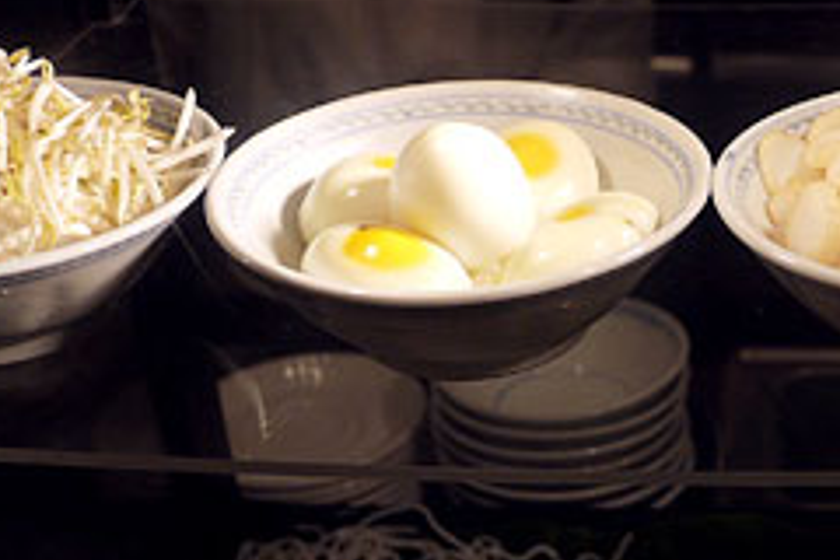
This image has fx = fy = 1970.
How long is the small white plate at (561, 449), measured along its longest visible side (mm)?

approximately 110 mm

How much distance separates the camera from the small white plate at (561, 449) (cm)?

approximately 87.2 cm

